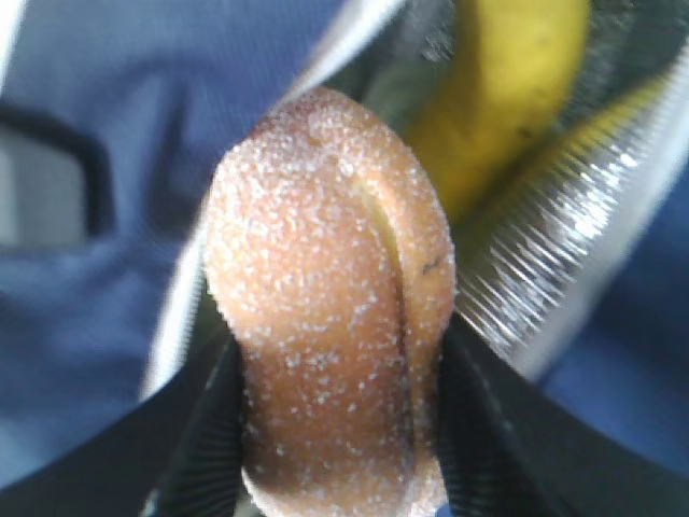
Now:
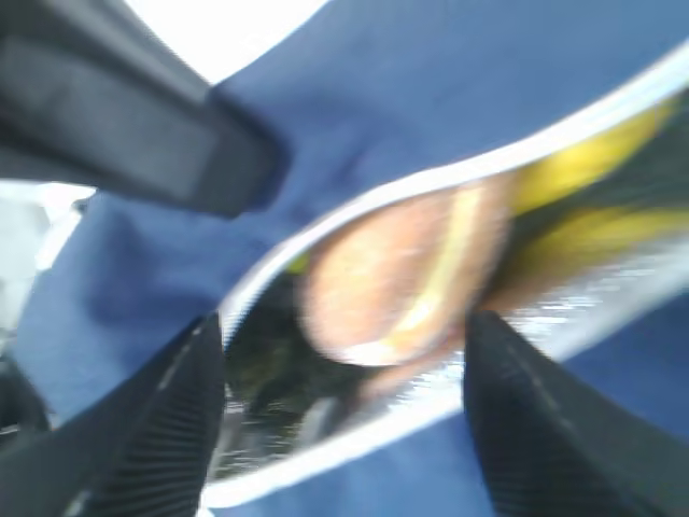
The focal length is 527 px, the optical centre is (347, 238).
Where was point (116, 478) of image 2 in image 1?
on the gripper
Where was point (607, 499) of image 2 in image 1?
on the gripper
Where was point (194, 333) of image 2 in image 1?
on the gripper
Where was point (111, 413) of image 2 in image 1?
on the gripper
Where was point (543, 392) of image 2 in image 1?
on the gripper
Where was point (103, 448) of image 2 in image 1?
on the gripper
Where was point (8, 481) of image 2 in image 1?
on the gripper
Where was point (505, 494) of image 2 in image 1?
on the gripper
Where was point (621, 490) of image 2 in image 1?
on the gripper
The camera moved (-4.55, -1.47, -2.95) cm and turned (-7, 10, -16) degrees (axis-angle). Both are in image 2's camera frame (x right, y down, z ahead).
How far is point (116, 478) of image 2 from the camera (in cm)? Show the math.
Match in image 1: it moves with the camera, so can't triangulate
Depth ≈ 6.7 cm
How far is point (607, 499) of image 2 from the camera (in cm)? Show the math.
Match in image 1: it moves with the camera, so can't triangulate
Depth ≈ 6.0 cm
